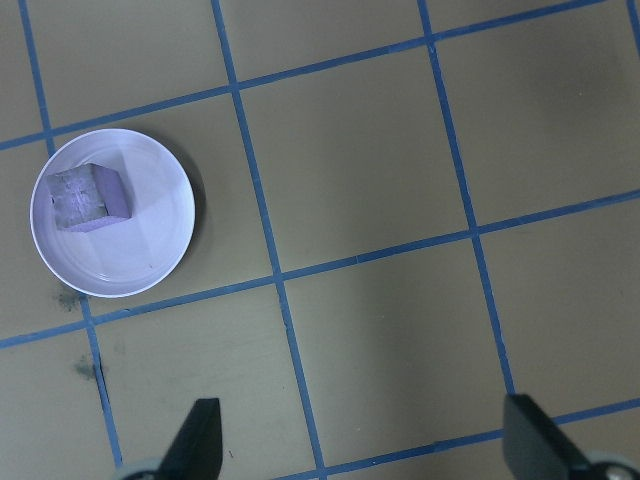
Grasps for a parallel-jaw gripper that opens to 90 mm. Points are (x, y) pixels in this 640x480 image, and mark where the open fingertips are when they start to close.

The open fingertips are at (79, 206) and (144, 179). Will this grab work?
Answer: No

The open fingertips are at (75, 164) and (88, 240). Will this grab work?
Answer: Yes

